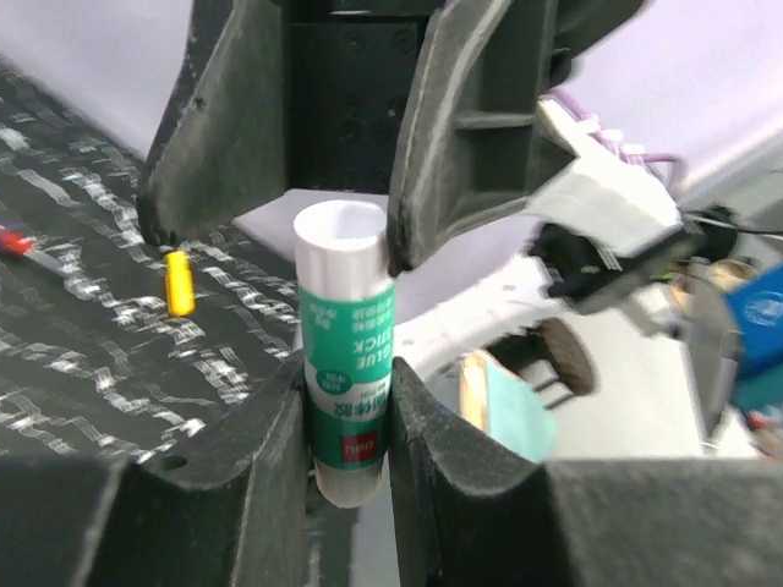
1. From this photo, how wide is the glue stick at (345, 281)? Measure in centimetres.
Approx. 1.8 cm
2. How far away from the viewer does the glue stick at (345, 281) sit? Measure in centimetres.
Approx. 9.5 cm
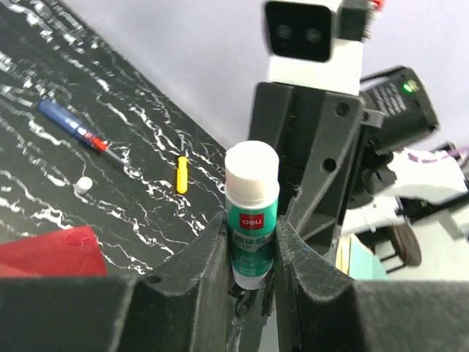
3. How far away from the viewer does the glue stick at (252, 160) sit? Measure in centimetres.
Approx. 10.1 cm
